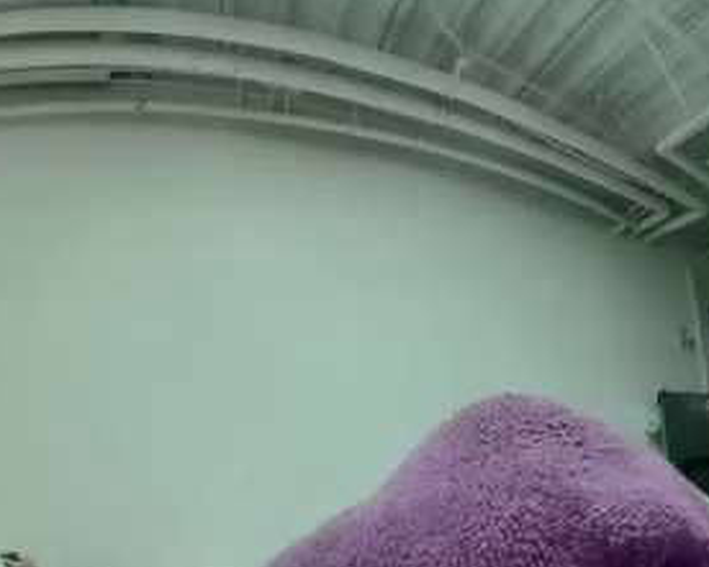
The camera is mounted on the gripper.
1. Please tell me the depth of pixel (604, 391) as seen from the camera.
Pixel (604, 391) is at a depth of 166.4 cm.
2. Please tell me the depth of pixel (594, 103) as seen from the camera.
Pixel (594, 103) is at a depth of 172.3 cm.
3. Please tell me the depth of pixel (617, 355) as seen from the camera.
Pixel (617, 355) is at a depth of 176.3 cm.
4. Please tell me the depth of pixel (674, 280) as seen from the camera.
Pixel (674, 280) is at a depth of 208.9 cm.
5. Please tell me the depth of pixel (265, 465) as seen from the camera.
Pixel (265, 465) is at a depth of 133.1 cm.
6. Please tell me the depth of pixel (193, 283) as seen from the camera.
Pixel (193, 283) is at a depth of 154.1 cm.
